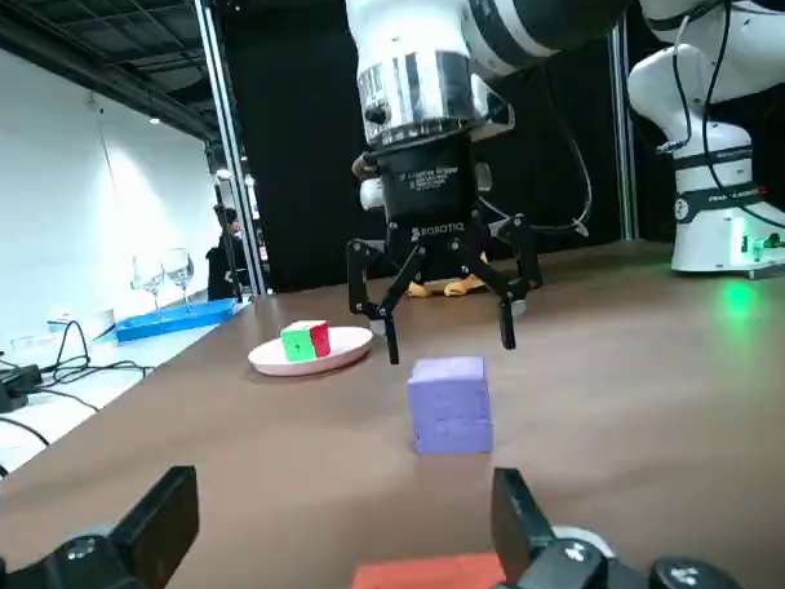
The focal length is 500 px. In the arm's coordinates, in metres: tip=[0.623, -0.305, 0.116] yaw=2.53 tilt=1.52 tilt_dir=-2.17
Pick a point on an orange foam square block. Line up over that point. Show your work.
Orange foam square block: pixel (444, 585)
Where the gripper would land: below the image
Error right in the image ~ 0.024 m
Error up in the image ~ 0.014 m
Image right, in the arm's axes = (cos(yaw), sin(yaw)) = (cos(2.53), sin(2.53)) = (-0.819, 0.574)
Image up, in the arm's axes = (-sin(yaw), cos(yaw)) = (-0.574, -0.819)
Move = error right * image right + error up * image up = 0.024 * (-0.819, 0.574) + 0.014 * (-0.574, -0.819) = (-0.028, 0.002) m
Goal = tip + move = (0.623, -0.305) + (-0.028, 0.002) = (0.595, -0.303) m
Distance to move = sqrt((-0.028)**2 + 0.002**2) = 0.028 m
Lined up before the move (within 0.02 m)? 0.028 >= 0.02, so no
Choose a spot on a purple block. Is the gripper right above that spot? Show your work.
Purple block: pixel (447, 388)
Where the gripper would land: below the image
Error right in the image ~ 0.051 m
Error up in the image ~ 0.224 m
Image right, in the arm's axes = (cos(yaw), sin(yaw)) = (cos(2.53), sin(2.53)) = (-0.819, 0.574)
Image up, in the arm's axes = (-sin(yaw), cos(yaw)) = (-0.574, -0.819)
Move = error right * image right + error up * image up = 0.051 * (-0.819, 0.574) + 0.224 * (-0.574, -0.819) = (-0.170, -0.154) m
Goal = tip + move = (0.623, -0.305) + (-0.170, -0.154) = (0.453, -0.459) m
Distance to move = sqrt((-0.170)**2 + (-0.154)**2) = 0.229 m
Lined up (within 0.02 m)? 0.229 >= 0.02, so no
